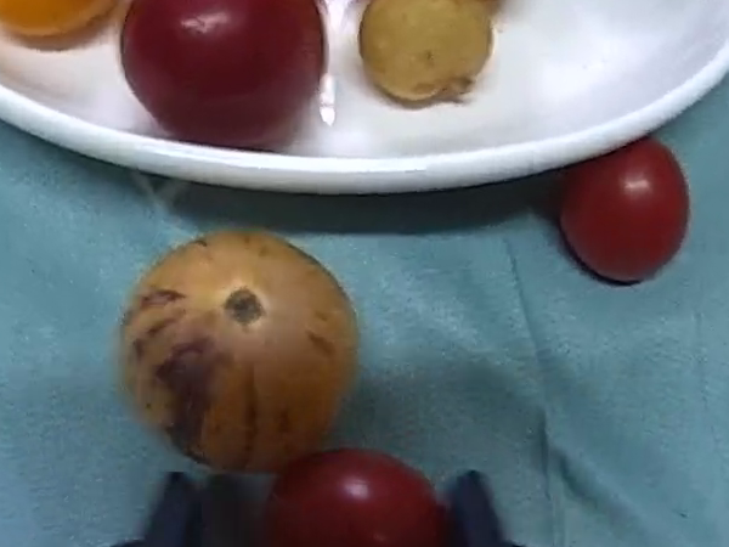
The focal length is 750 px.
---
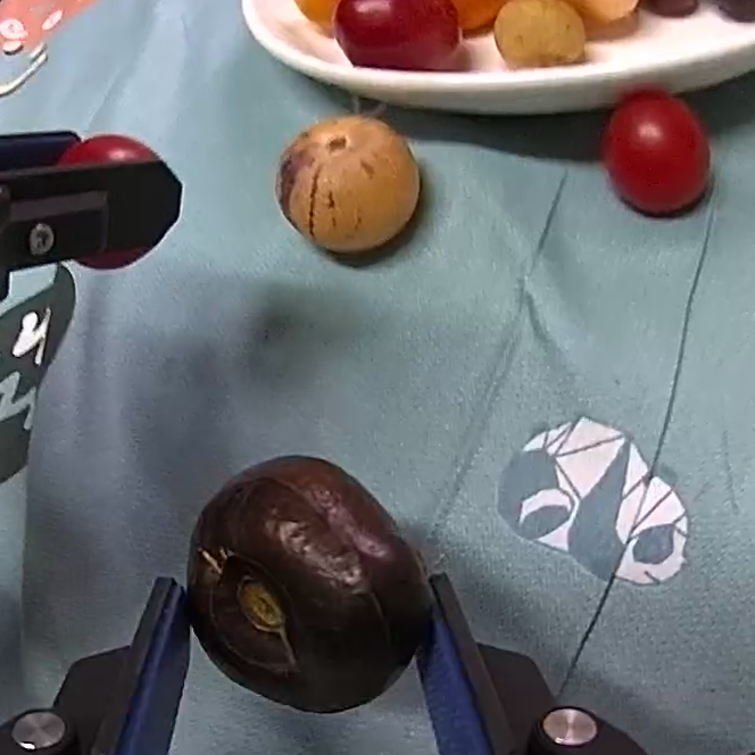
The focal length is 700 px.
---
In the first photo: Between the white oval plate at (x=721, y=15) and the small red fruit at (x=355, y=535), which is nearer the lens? small red fruit
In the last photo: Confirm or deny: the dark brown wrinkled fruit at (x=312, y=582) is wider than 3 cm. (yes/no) Yes
